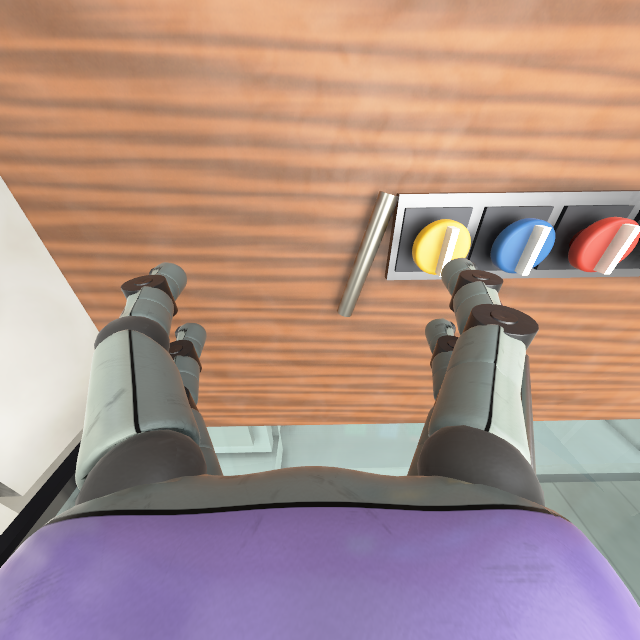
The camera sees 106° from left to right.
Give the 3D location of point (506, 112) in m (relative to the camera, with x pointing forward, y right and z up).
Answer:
(0.210, 0.163, 0.181)

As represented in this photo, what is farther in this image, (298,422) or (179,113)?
(298,422)

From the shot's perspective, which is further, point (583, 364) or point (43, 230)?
point (583, 364)

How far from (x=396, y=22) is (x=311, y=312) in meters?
0.263

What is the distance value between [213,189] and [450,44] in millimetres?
230

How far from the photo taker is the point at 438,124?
0.703 feet

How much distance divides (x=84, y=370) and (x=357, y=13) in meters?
1.276

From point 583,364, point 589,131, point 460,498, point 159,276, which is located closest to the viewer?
point 460,498

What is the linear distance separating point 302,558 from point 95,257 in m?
0.370

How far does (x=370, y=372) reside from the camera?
0.381 metres

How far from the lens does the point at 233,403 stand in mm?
418

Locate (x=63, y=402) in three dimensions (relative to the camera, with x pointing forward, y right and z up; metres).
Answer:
(0.855, -0.909, -0.292)

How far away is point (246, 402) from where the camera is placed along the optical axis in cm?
41.7

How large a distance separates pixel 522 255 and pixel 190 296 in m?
0.367

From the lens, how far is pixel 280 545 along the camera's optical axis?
2.6 centimetres

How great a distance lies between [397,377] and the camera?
388mm

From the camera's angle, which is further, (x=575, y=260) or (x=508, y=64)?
(x=575, y=260)

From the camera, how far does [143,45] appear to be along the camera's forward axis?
0.186 m

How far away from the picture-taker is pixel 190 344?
0.124 meters

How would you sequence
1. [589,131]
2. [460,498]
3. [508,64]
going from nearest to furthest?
[460,498], [508,64], [589,131]

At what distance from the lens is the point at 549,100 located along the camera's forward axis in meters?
0.206

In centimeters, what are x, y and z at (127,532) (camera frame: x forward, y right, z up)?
(2.9, -2.3, -2.5)

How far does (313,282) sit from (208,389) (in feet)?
0.851
